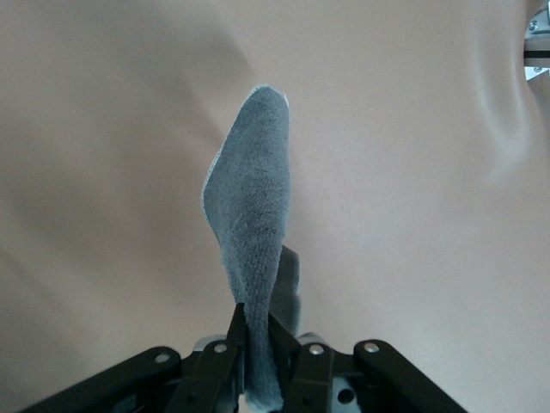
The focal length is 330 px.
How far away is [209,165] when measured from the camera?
47.2 cm

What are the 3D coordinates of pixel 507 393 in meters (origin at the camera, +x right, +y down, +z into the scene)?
(0.533, 0.425, 0.767)

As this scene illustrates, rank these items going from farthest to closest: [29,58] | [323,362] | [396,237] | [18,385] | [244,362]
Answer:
[18,385] → [396,237] → [29,58] → [244,362] → [323,362]

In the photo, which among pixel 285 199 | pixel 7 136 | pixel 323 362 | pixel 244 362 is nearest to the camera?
pixel 323 362

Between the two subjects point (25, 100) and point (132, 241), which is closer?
point (25, 100)

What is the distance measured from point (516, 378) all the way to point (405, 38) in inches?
30.63

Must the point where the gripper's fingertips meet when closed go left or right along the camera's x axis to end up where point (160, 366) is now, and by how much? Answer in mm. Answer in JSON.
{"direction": "left", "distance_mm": 27}

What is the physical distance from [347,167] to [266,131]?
35.3 cm

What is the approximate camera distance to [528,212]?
0.564 meters

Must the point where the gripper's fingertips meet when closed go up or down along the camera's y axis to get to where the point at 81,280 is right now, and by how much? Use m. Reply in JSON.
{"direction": "down", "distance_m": 0.048}

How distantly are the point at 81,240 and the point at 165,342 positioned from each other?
230 millimetres

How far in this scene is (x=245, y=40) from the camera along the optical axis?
41.3 centimetres

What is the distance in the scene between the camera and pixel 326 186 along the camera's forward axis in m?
0.505

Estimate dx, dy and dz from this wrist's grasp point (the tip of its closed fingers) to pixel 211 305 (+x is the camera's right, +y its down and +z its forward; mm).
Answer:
(-102, 99, 402)

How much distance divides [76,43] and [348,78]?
341mm

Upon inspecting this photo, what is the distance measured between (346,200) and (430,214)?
0.488 ft

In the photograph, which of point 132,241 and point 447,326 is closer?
point 132,241

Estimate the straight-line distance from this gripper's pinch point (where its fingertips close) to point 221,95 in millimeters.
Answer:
351

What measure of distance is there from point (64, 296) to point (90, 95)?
32.2cm

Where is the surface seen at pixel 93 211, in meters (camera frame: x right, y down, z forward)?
(-0.267, 0.001, 0.480)

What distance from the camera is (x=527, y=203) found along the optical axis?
557mm

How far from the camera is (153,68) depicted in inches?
16.33

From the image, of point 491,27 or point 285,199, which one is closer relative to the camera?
point 285,199

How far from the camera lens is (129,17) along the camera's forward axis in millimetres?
390

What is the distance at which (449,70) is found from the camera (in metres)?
0.455

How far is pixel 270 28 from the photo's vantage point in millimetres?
411

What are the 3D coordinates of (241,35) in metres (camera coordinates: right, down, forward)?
(-0.045, -0.216, 0.411)
